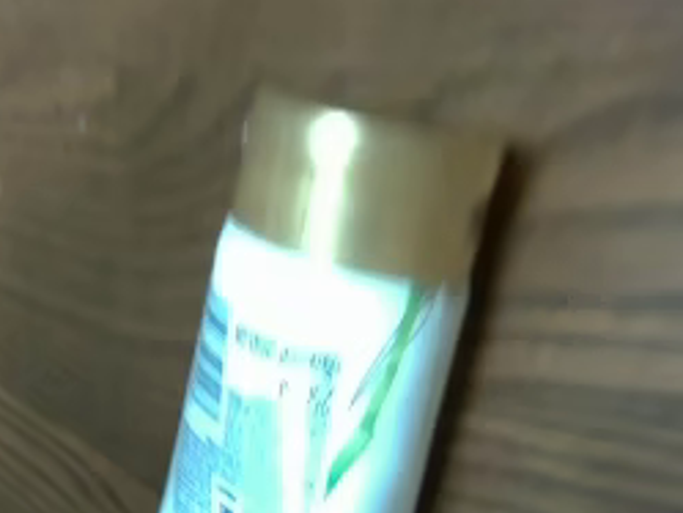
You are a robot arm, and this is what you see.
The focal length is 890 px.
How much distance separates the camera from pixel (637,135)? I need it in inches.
6.6
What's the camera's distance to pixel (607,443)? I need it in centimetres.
16.6
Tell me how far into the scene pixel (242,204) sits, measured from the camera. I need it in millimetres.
176
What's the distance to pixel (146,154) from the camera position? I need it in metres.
0.271
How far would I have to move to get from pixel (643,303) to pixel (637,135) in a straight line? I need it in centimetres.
3.0
